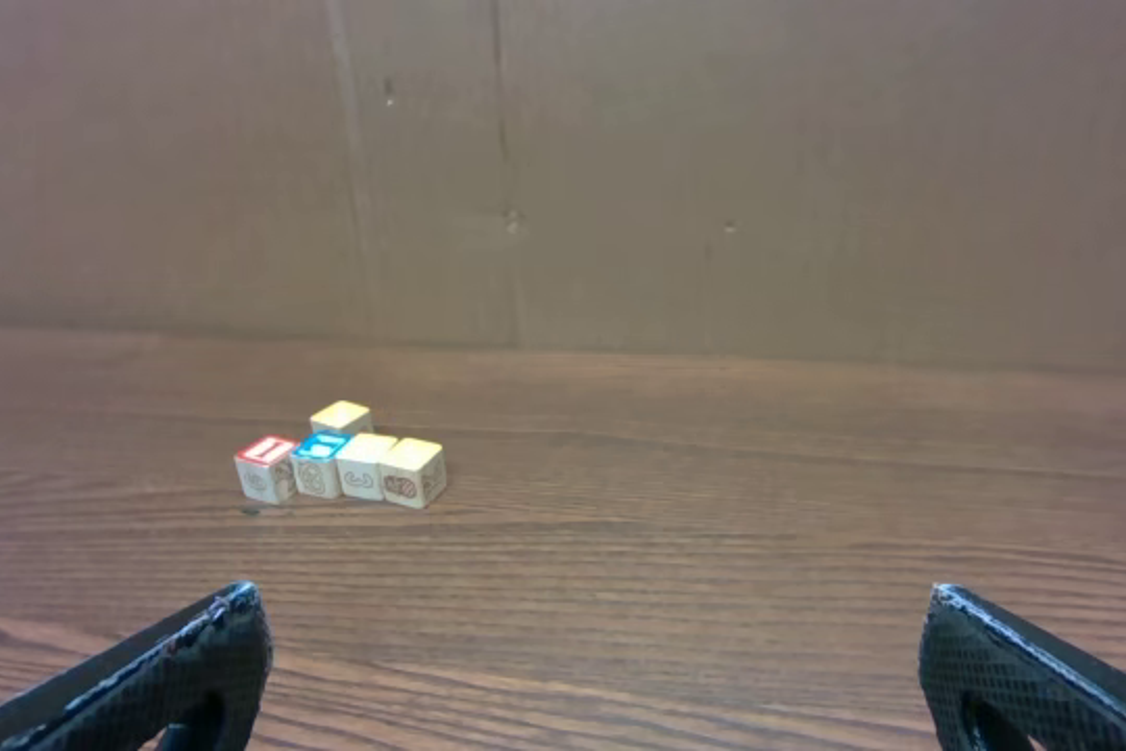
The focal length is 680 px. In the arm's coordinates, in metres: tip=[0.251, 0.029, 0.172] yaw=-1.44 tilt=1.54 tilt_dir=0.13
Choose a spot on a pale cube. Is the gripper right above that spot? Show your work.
Pale cube: at (315, 455)
Spot straight below the gripper: below the picture
Error right in the picture ≈ -0.180 m
Error up in the picture ≈ 0.290 m
Picture right, in the arm's axes = (cos(yaw), sin(yaw)) = (cos(-1.44), sin(-1.44)) = (0.130, -0.991)
Picture up, in the arm's axes = (-sin(yaw), cos(yaw)) = (0.991, 0.130)
Move = error right * picture right + error up * picture up = -0.180 * (0.130, -0.991) + 0.290 * (0.991, 0.130) = (0.264, 0.216) m
Goal = tip + move = (0.251, 0.029) + (0.264, 0.216) = (0.515, 0.245) m
Length of the move = sqrt(0.264^2 + 0.216^2) = 0.341 m
Lined up (within 0.02 m)? 0.341 >= 0.02, so no
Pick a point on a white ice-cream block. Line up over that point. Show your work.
White ice-cream block: at (259, 459)
Spot straight below the gripper: below the picture
Error right in the picture ≈ -0.215 m
Error up in the picture ≈ 0.285 m
Picture right, in the arm's axes = (cos(yaw), sin(yaw)) = (cos(-1.44), sin(-1.44)) = (0.130, -0.991)
Picture up, in the arm's axes = (-sin(yaw), cos(yaw)) = (0.991, 0.130)
Move = error right * picture right + error up * picture up = -0.215 * (0.130, -0.991) + 0.285 * (0.991, 0.130) = (0.254, 0.250) m
Goal = tip + move = (0.251, 0.029) + (0.254, 0.250) = (0.505, 0.279) m
Length of the move = sqrt(0.254^2 + 0.250^2) = 0.356 m
Lined up already (within 0.02 m)? 0.356 >= 0.02, so no
